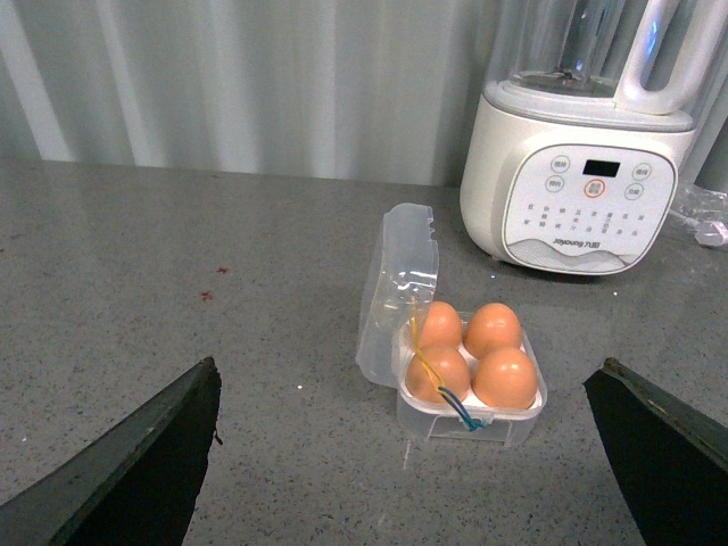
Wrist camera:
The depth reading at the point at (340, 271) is 19.2 in.
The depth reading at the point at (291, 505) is 10.3 in.
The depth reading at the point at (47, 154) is 29.0 in.
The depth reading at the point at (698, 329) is 17.0 in.
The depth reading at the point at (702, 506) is 2.8 in.
